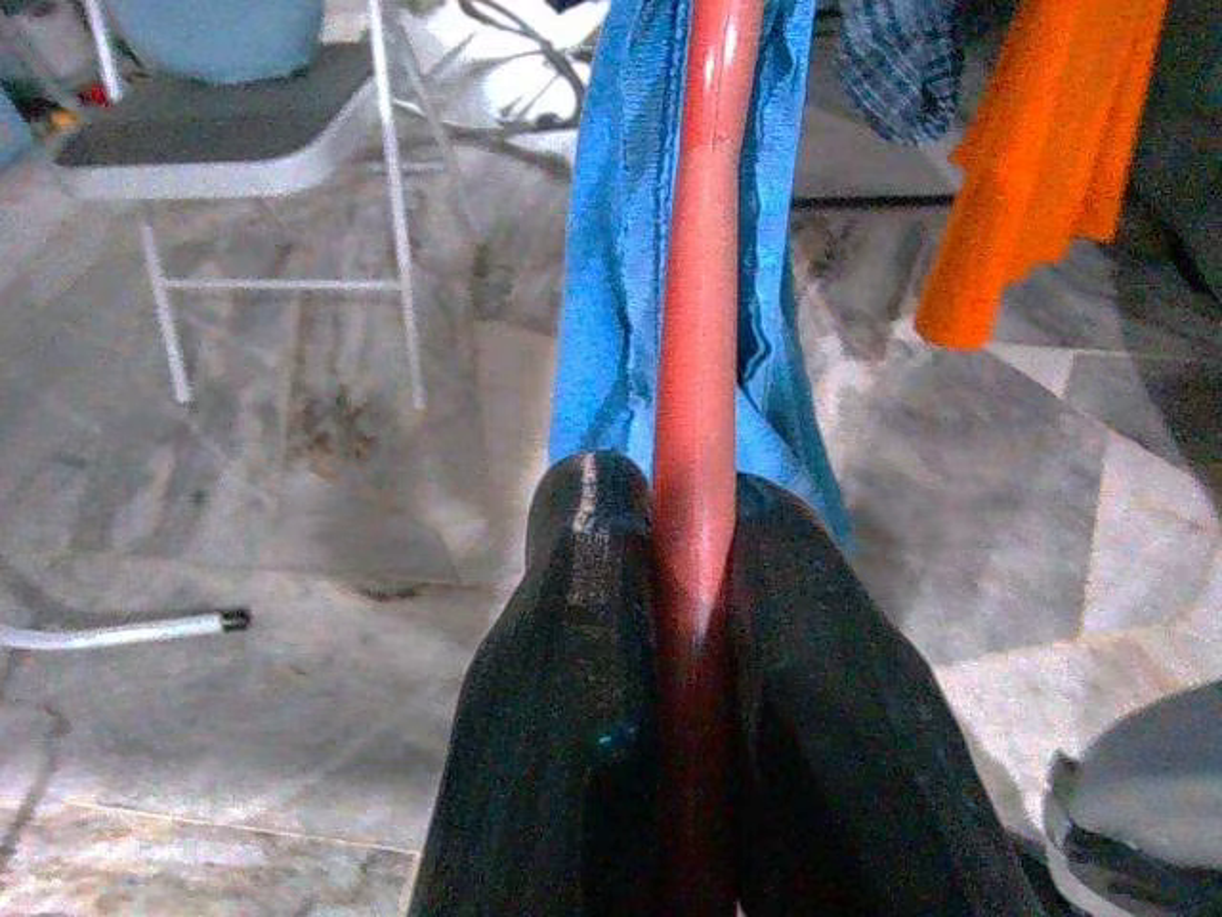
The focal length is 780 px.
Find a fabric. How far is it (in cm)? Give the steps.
Pixel: (201, 39)
Edge pixels: (130, 42), (316, 42)
Size in the image = 316 - 130 = 186 px
True size: about 23.7 cm
Depth = focal length * true size / size in the image = 780 * 23.7 / 186 = 99.4 cm
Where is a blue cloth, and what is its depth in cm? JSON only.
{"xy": [631, 297], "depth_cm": 12.8}
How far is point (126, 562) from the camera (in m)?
1.007
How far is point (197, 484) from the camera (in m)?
1.079
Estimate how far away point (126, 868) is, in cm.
78.6
